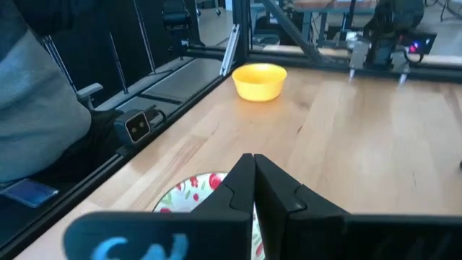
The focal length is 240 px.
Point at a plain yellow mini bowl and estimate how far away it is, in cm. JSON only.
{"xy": [258, 78], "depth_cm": 60.3}
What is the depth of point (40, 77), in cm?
44.0
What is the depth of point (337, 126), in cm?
43.6
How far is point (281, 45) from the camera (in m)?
0.787
